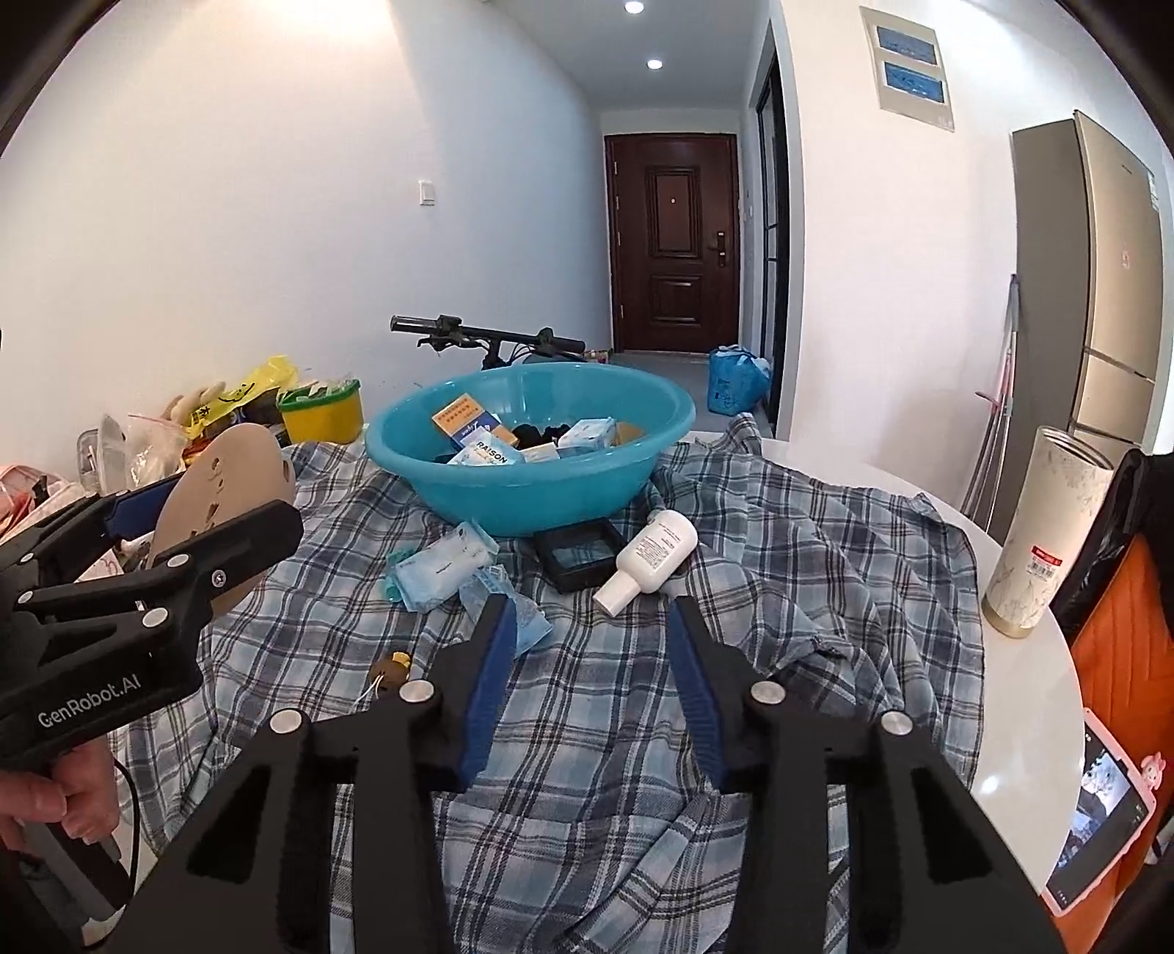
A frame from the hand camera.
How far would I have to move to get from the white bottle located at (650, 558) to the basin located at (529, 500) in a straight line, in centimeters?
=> ~10.9cm
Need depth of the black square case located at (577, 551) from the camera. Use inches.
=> ~15.2in
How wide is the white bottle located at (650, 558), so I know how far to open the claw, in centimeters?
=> ~3.9cm
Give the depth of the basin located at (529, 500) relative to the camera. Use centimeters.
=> ~36.1cm
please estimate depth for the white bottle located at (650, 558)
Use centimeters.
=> ~31.7cm
